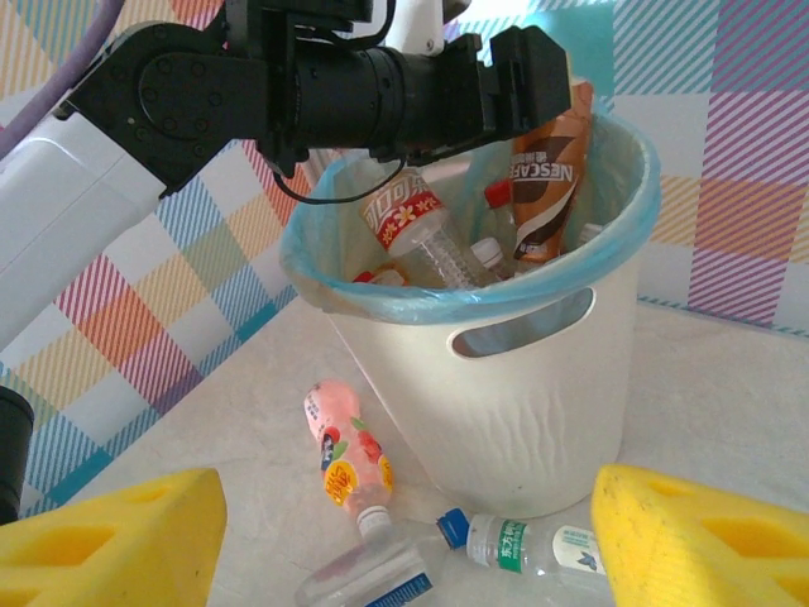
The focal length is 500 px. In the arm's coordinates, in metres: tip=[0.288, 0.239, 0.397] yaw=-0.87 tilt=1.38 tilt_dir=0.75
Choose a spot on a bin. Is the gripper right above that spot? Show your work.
Bin: pixel (501, 380)
Where the gripper would land: below the picture
Offset right in the picture ≈ 0.023 m
Offset up in the picture ≈ 0.167 m
Picture right, in the arm's axes = (cos(yaw), sin(yaw)) = (cos(-0.87), sin(-0.87)) = (0.645, -0.764)
Picture up, in the arm's axes = (-sin(yaw), cos(yaw)) = (0.764, 0.645)
Move = offset right · picture right + offset up · picture up = 0.023 · (0.645, -0.764) + 0.167 · (0.764, 0.645) = (0.142, 0.090) m
New position = tip + move = (0.288, 0.239) + (0.142, 0.090) = (0.430, 0.329) m
Distance to move = √(0.142² + 0.090²) = 0.168 m
Lined up (within 0.02 m)? 0.168 ≥ 0.02, so no
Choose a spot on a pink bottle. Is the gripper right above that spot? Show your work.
Pink bottle: pixel (355, 467)
Where the gripper would land: below the picture
Offset right in the picture ≈ -0.131 m
Offset up in the picture ≈ 0.234 m
Picture right, in the arm's axes = (cos(yaw), sin(yaw)) = (cos(-0.87), sin(-0.87)) = (0.645, -0.764)
Picture up, in the arm's axes = (-sin(yaw), cos(yaw)) = (0.764, 0.645)
Move = offset right · picture right + offset up · picture up = -0.131 · (0.645, -0.764) + 0.234 · (0.764, 0.645) = (0.094, 0.251) m
New position = tip + move = (0.288, 0.239) + (0.094, 0.251) = (0.382, 0.490) m
Distance to move = √(0.094² + 0.251²) = 0.268 m
Lined up (within 0.02 m)? 0.268 ≥ 0.02, so no
